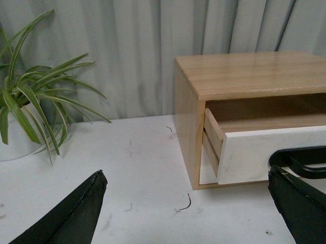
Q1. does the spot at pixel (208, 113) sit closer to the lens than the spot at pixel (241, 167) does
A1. No

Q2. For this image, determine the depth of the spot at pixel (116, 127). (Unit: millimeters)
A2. I'd estimate 627 mm.

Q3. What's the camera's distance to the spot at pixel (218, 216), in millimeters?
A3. 358 mm from the camera.

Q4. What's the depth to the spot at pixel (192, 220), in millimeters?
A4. It's about 352 mm away.

